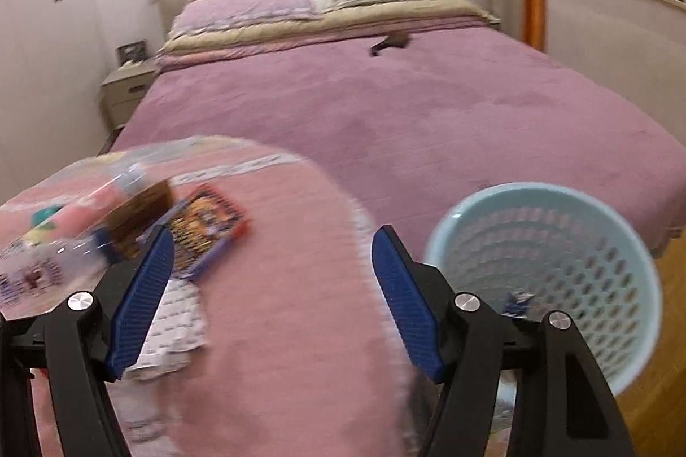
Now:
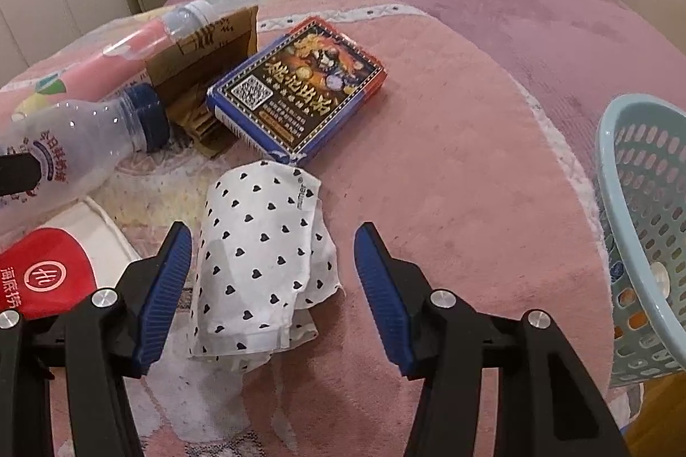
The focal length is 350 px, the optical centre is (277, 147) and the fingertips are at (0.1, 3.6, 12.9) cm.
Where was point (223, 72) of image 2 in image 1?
[150, 222]
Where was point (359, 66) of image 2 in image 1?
[231, 216]
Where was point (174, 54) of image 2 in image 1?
[121, 210]
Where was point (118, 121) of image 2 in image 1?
[90, 251]
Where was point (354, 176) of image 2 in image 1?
[222, 284]
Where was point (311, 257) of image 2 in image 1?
[189, 328]
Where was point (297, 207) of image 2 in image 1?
[184, 303]
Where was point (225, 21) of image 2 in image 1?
[150, 189]
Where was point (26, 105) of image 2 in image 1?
[30, 235]
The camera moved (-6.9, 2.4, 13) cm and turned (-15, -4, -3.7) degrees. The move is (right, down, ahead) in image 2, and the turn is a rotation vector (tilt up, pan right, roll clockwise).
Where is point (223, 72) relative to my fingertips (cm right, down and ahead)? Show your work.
In image 1: (150, 222)
Lens distortion: too large to triangulate
Estimated depth ≈ 21.3 cm
Right of the camera = (x − centre x) × depth / focal length = (223 − 277) × 21.3 / 350 = -3.3 cm
Down from the camera = (y − centre y) × depth / focal length = (72 − 147) × 21.3 / 350 = -4.6 cm
From the fingertips = (right, down, depth) − fingertips = (-3.3, -4.6, 21.3) − (0.1, 3.6, 12.9) = (-3.4, -8.2, 8.4) cm
Between the fingers? no
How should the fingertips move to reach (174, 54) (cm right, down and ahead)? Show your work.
In image 1: (121, 210)
Lens distortion: too large to triangulate
Estimated depth ≈ 19.1 cm
Right of the camera ≈ -6.0 cm
Down from the camera ≈ -5.4 cm
From the fingertips = (right, down, depth) − fingertips = (-6.0, -5.4, 19.1) − (0.1, 3.6, 12.9) = (-6.1, -9.0, 6.2) cm
Between the fingers? no
